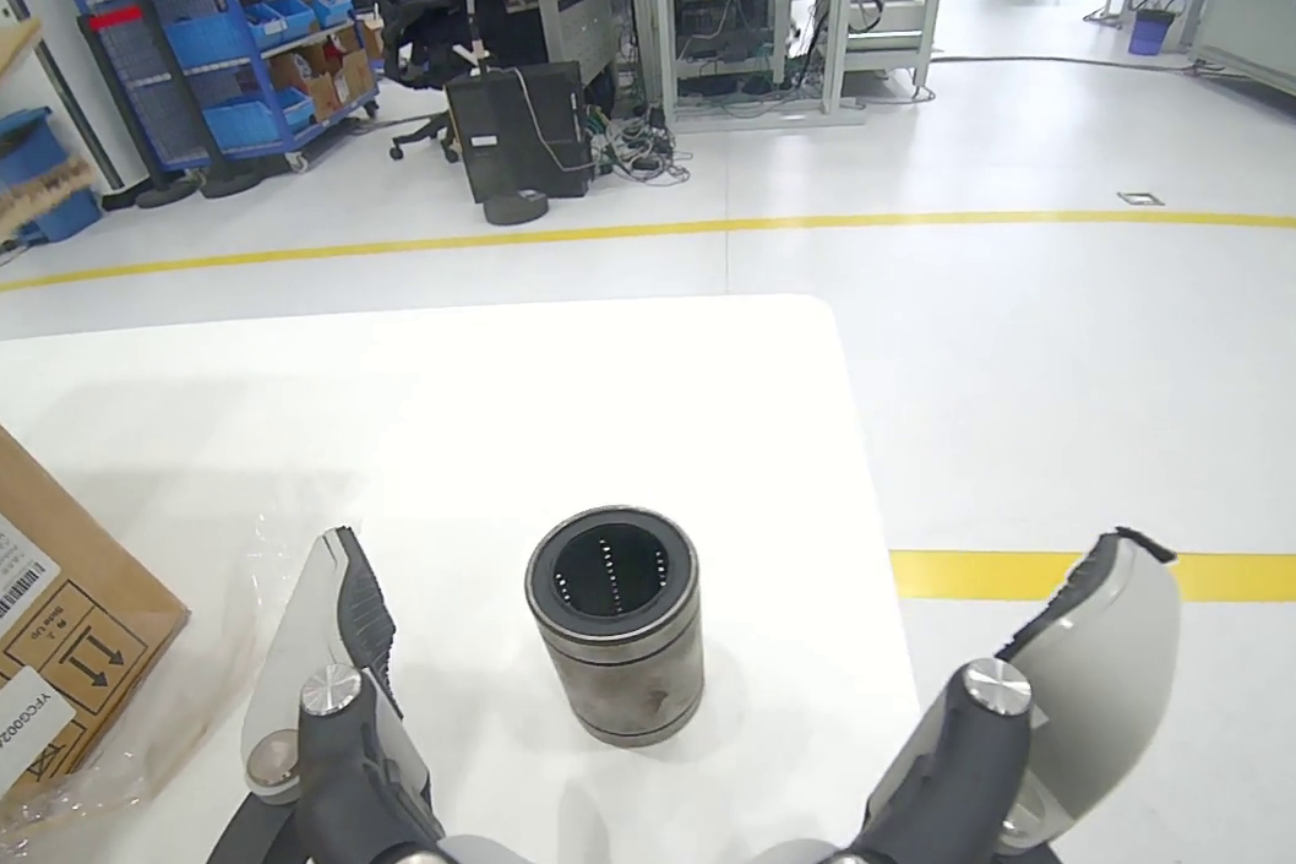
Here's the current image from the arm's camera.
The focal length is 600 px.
Before the grasp: does the dark metal sleeve fit within a 0.02 m grip aperture?
No
Tell me the distance from the viewpoint to the table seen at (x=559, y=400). Report lengths in m.
0.359 m
How far from the camera would you say the dark metal sleeve is? Report lengths in m.
0.165 m
